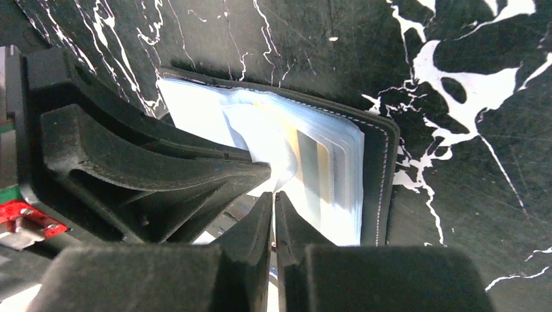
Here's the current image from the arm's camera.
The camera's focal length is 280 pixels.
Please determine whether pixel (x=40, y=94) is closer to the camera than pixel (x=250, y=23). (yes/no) yes
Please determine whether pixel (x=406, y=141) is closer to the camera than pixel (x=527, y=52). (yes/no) no
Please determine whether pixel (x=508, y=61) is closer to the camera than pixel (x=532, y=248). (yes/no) yes
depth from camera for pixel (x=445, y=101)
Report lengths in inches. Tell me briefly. 3.5 inches from the camera.
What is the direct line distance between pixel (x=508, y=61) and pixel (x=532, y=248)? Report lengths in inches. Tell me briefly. Somewhere around 3.0 inches.
